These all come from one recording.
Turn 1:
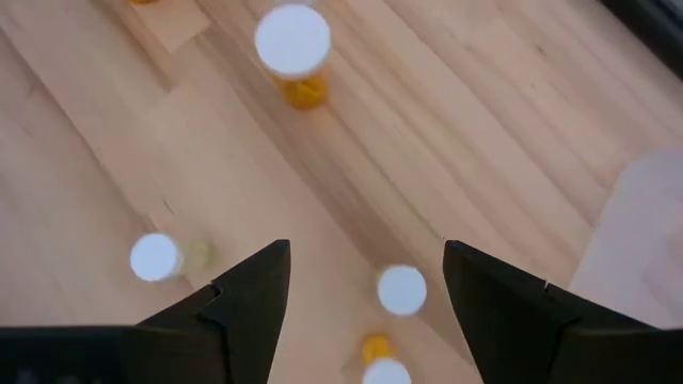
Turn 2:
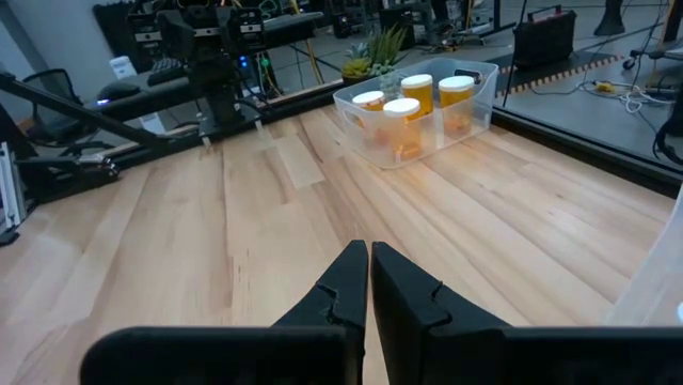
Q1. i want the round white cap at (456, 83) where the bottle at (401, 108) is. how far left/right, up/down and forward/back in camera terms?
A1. Left: 7.8 cm, down: 4.1 cm and back: 3.1 cm

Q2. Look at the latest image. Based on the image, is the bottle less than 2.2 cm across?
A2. No

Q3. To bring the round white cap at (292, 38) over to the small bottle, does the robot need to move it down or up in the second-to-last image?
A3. Down

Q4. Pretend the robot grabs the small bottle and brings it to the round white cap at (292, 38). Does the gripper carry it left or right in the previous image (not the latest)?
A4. Right

